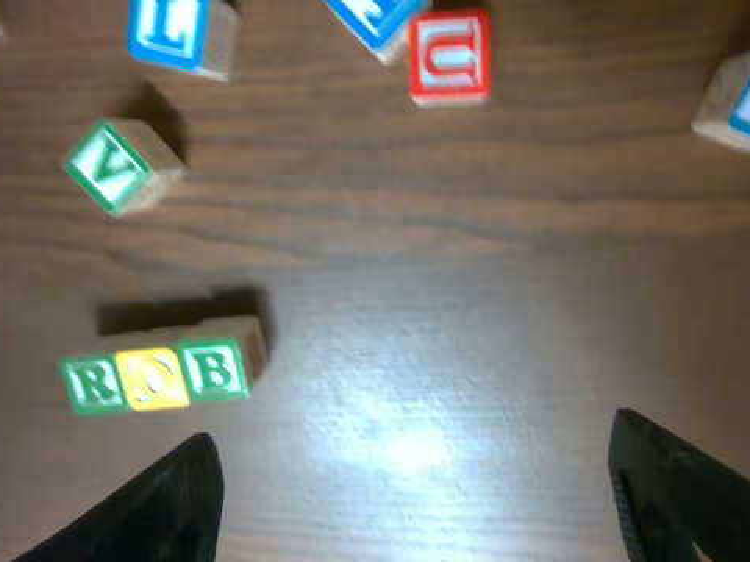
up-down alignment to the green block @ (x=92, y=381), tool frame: 74 mm down.
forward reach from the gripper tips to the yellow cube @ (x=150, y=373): 124 mm.
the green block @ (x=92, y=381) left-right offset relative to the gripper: 146 mm to the left.
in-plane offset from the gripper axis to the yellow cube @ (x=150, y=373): 116 mm to the left; 68 mm down.
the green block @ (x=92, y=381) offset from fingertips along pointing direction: 125 mm.
